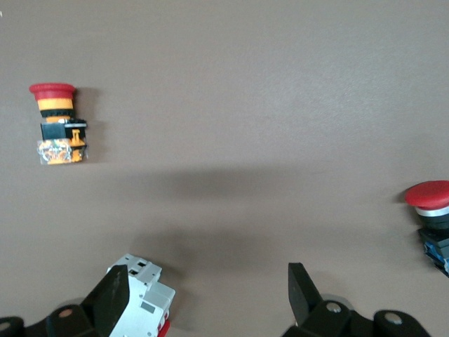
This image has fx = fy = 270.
hand lateral shift for the red-capped button near 429,194 - right by 18 centimetres
Hand cam up/down from the tool axis for the red-capped button near 429,194 - up
